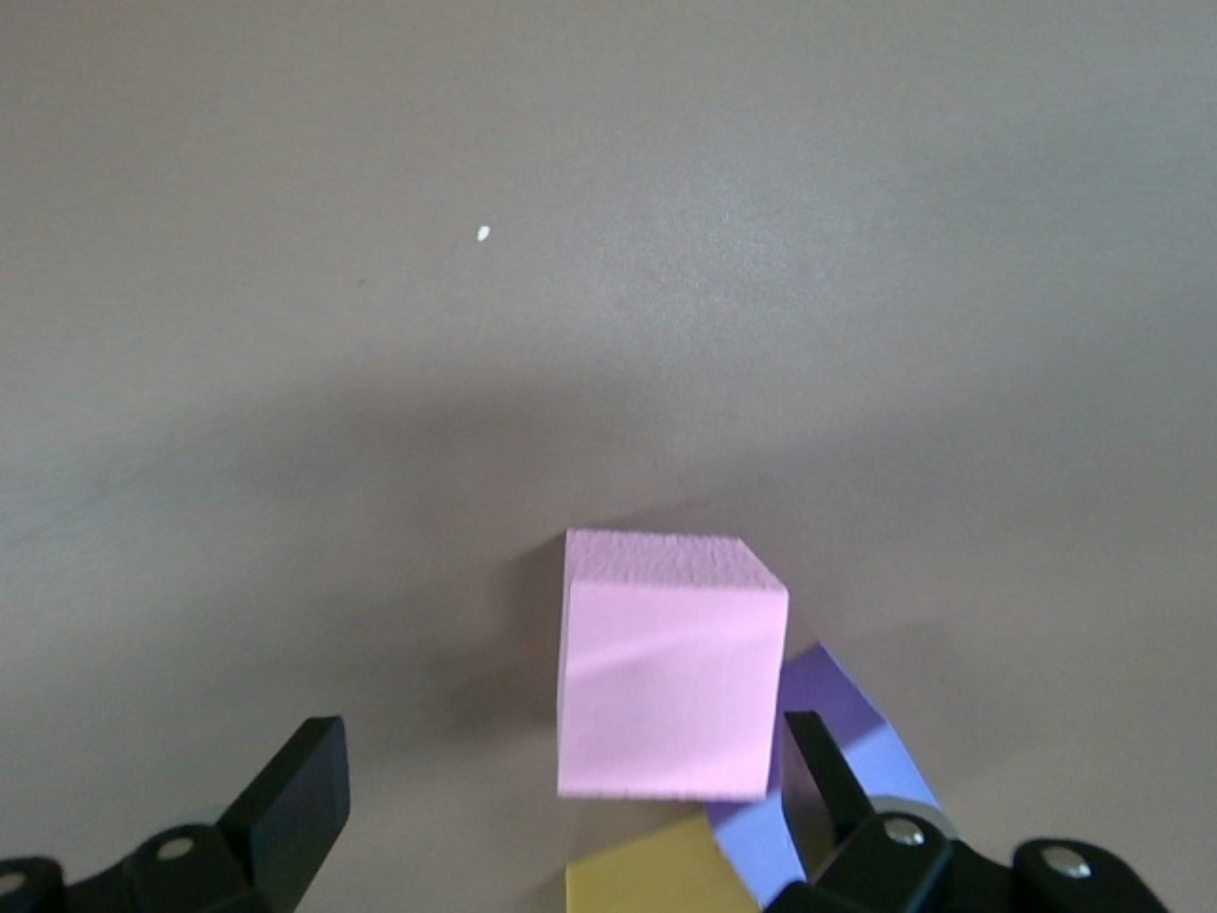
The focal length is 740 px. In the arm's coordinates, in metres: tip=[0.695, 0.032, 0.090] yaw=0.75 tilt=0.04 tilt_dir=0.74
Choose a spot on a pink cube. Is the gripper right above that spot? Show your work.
Pink cube: at (670, 662)
Where the gripper would land: (567, 663)
Gap right in the picture ~ 0.028 m
Gap up in the picture ~ 0.000 m
Picture right, in the arm's axes = (cos(yaw), sin(yaw)) = (cos(0.75), sin(0.75)) = (0.732, 0.682)
Picture up, in the arm's axes = (-sin(yaw), cos(yaw)) = (-0.682, 0.732)
Move = gap right * picture right + gap up * picture up = 0.028 * (0.732, 0.682) + 0.000 * (-0.682, 0.732) = (0.020, 0.019) m
Target = tip + move = (0.695, 0.032) + (0.020, 0.019) = (0.715, 0.051) m
Distance to move = sqrt(0.020**2 + 0.019**2) = 0.028 m
Lined up (within 0.02 m)? 0.028 >= 0.02, so no
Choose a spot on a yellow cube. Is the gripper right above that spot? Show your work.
Yellow cube: at (647, 885)
Where the gripper would land: (567, 663)
Gap right in the picture ~ 0.025 m
Gap up in the picture ~ -0.093 m
Picture right, in the arm's axes = (cos(yaw), sin(yaw)) = (cos(0.75), sin(0.75)) = (0.732, 0.682)
Picture up, in the arm's axes = (-sin(yaw), cos(yaw)) = (-0.682, 0.732)
Move = gap right * picture right + gap up * picture up = 0.025 * (0.732, 0.682) + (-0.093) * (-0.682, 0.732) = (0.082, -0.051) m
Target = tip + move = (0.695, 0.032) + (0.082, -0.051) = (0.777, -0.019) m
Distance to move = sqrt(0.082**2 + (-0.051)**2) = 0.097 m
Lined up (within 0.02 m)? 0.097 >= 0.02, so no
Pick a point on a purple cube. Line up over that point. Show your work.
Purple cube: at (885, 759)
Where the gripper would land: (567, 663)
Gap right in the picture ~ 0.092 m
Gap up in the picture ~ -0.034 m
Picture right, in the arm's axes = (cos(yaw), sin(yaw)) = (cos(0.75), sin(0.75)) = (0.732, 0.682)
Picture up, in the arm's axes = (-sin(yaw), cos(yaw)) = (-0.682, 0.732)
Move = gap right * picture right + gap up * picture up = 0.092 * (0.732, 0.682) + (-0.034) * (-0.682, 0.732) = (0.091, 0.038) m
Target = tip + move = (0.695, 0.032) + (0.091, 0.038) = (0.786, 0.070) m
Distance to move = sqrt(0.091**2 + 0.038**2) = 0.099 m
Lined up already (within 0.02 m)? 0.099 >= 0.02, so no
